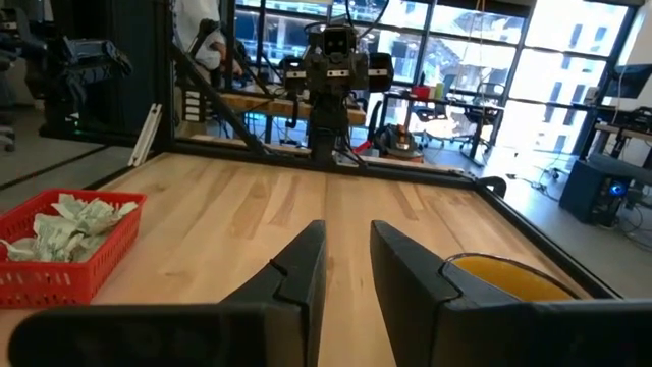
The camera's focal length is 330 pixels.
The red basket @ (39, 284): still ahead of the fingertips after they advance 6 centimeters in the direction they face?
Answer: yes
How big is the sideways gap from the hand to the red basket, and which way?
Answer: 25.1 centimeters to the left
The red basket: how far above or below the gripper axis, as the wrist camera sees it?
Answer: 12.3 centimeters down
